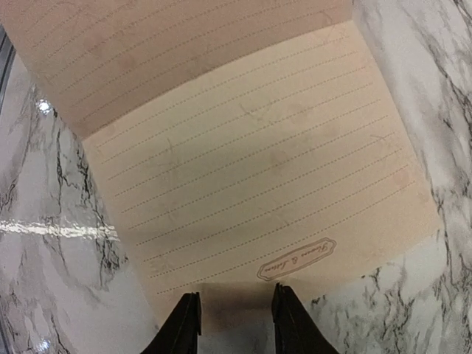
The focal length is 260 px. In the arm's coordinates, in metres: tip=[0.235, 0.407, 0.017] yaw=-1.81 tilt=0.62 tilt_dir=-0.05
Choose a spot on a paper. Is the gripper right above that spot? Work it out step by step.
Paper: pixel (262, 169)
Where the gripper would land: (234, 300)
Error right in the picture ≈ 0.012 m
Error up in the picture ≈ 0.054 m
Picture right, in the arm's axes = (cos(yaw), sin(yaw)) = (cos(-1.81), sin(-1.81)) = (-0.237, -0.972)
Picture up, in the arm's axes = (-sin(yaw), cos(yaw)) = (0.972, -0.237)
Move = error right × picture right + error up × picture up = 0.012 × (-0.237, -0.972) + 0.054 × (0.972, -0.237) = (0.050, -0.024) m
Goal = tip + move = (0.235, 0.407) + (0.050, -0.024) = (0.285, 0.383) m
Distance to move = √(0.050² + (-0.024)²) = 0.055 m
Lined up (within 0.02 m)? 0.055 ≥ 0.02, so no
